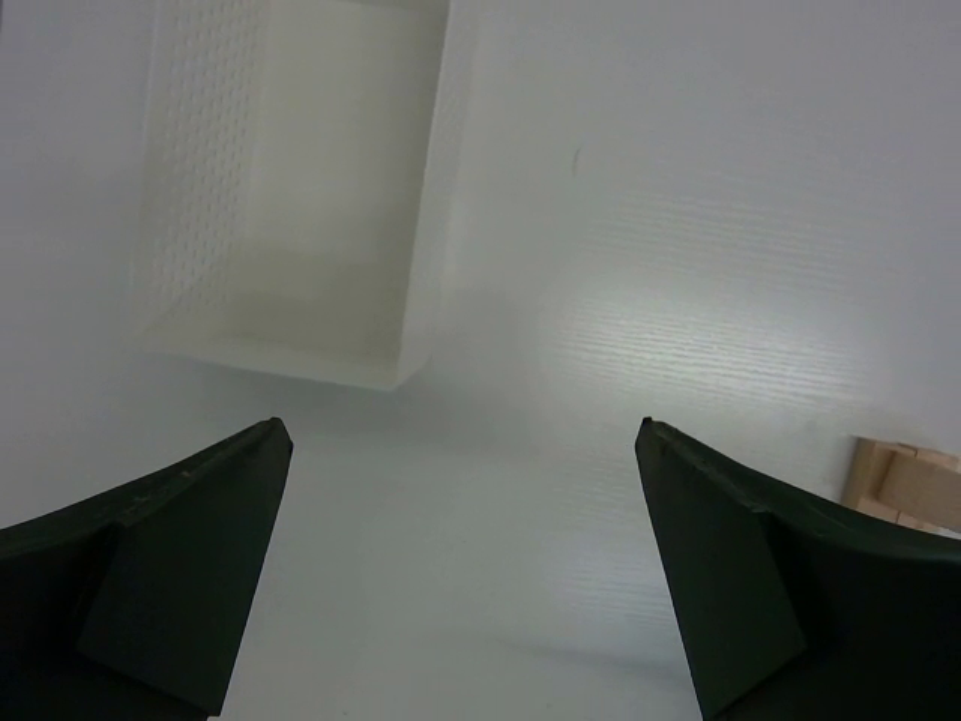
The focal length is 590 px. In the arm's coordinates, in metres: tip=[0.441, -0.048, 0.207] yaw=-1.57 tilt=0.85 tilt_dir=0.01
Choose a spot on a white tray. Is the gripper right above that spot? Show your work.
White tray: pixel (295, 218)
Where the gripper would land: (476, 384)
Offset right in the picture: about -0.104 m
Offset up in the picture: about 0.096 m
Picture right, in the arm's axes = (cos(yaw), sin(yaw)) = (cos(-1.57), sin(-1.57)) = (0.001, -1.000)
Picture up, in the arm's axes = (-sin(yaw), cos(yaw)) = (1.000, 0.001)
Move = offset right * picture right + offset up * picture up = -0.104 * (0.001, -1.000) + 0.096 * (1.000, 0.001) = (0.096, 0.104) m
Target = tip + move = (0.441, -0.048) + (0.096, 0.104) = (0.537, 0.056) m
Distance to move = sqrt(0.096^2 + 0.104^2) = 0.142 m
Lined up (within 0.02 m)? 0.142 >= 0.02, so no
